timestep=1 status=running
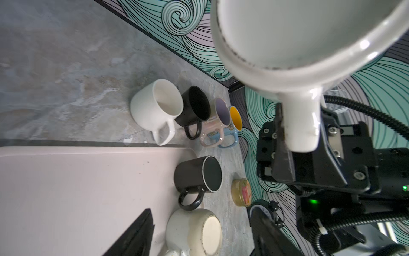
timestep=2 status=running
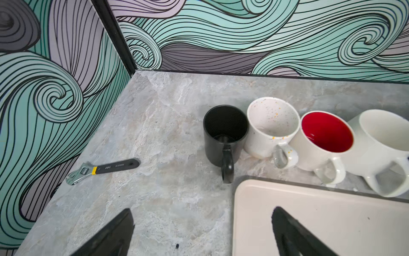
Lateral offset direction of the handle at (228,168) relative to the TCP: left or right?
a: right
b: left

a

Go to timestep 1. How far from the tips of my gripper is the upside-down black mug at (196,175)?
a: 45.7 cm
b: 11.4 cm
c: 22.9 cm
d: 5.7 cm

c

